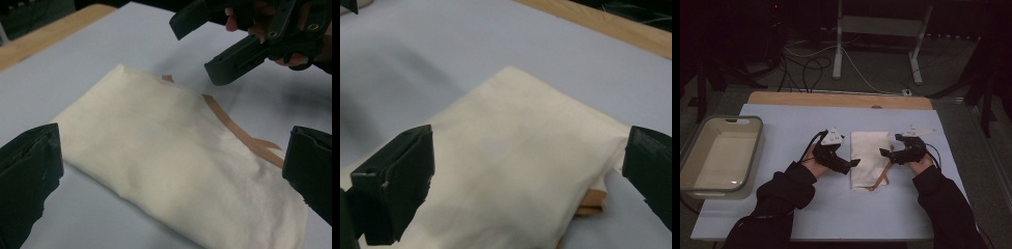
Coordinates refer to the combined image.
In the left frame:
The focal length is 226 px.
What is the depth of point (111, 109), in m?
0.241
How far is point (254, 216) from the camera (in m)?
0.159
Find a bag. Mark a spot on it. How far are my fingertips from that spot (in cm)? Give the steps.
Where the fingertips would meet: at (170, 139), depth: about 11.4 cm
Bag: at (175, 160), depth: about 20.0 cm
Forward = object depth - fingertip depth = 20.0 - 11.4 = 8.6 cm
Right of the fingertips: about 1.2 cm
Down from the fingertips: about 2.4 cm
Total distance = sqrt(forward^2 + right^2 + down^2) = sqrt(8.6^2 + 1.2^2 + 2.4^2) = 9.0 cm
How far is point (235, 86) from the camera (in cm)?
29.0
